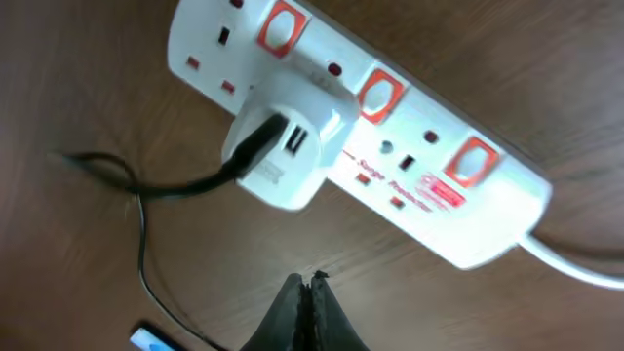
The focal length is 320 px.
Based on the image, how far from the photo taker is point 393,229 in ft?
0.703

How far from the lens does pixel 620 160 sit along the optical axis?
0.152 meters

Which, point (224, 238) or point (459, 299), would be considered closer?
point (459, 299)

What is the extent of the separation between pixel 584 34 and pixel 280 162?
14.1cm

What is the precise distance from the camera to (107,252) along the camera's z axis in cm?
35.6

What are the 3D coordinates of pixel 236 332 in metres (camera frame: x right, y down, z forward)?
(-0.082, 0.178, 0.353)

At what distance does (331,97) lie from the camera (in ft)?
0.415

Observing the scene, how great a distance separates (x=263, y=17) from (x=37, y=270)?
20.56 inches

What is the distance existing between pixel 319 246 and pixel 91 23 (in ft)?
0.725

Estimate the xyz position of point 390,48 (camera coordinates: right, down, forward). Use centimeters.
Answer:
(4.1, -6.3, 15.8)

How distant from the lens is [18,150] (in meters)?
0.311

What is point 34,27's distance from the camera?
0.740 ft

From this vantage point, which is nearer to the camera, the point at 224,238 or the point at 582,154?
the point at 582,154

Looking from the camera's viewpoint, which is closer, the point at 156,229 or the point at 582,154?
the point at 582,154

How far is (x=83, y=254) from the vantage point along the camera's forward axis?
0.379 metres

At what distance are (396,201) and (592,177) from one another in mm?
99

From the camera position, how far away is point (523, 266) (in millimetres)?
197

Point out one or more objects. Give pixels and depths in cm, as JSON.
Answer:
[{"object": "socket", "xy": [458, 209], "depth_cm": 16.2}]
